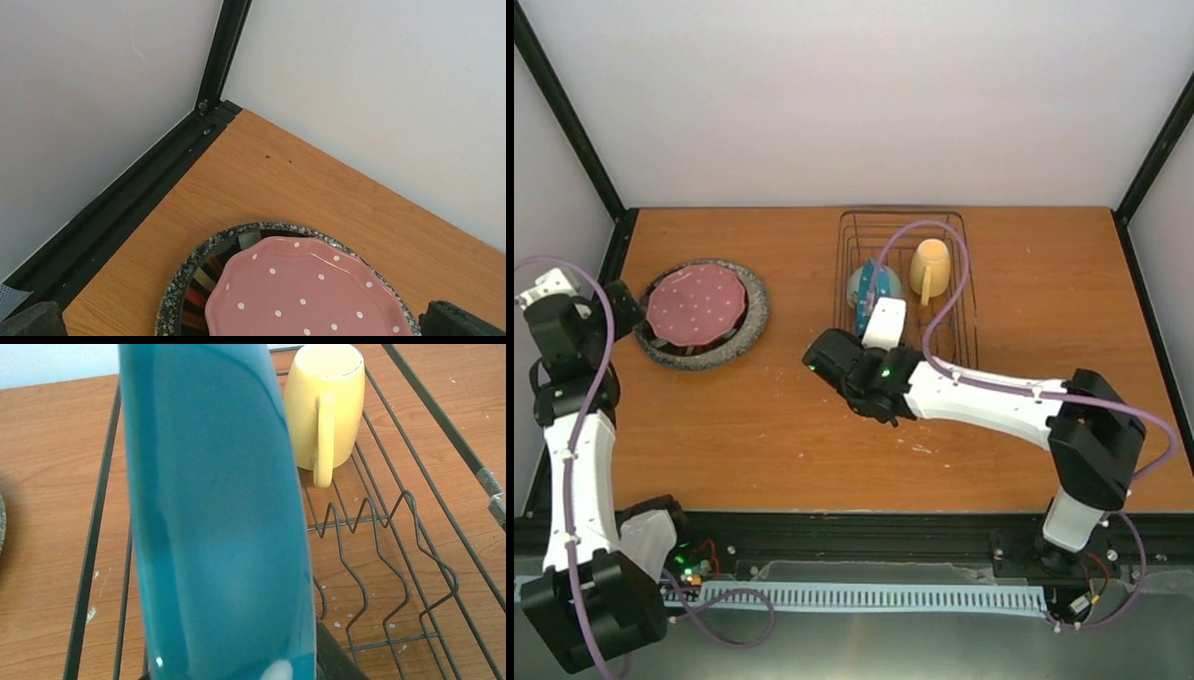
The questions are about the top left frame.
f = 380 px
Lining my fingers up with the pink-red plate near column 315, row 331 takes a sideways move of 3 inches to the right.
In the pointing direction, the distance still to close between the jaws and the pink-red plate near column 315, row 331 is 7 inches.
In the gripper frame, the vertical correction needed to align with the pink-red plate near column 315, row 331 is 7 inches down.
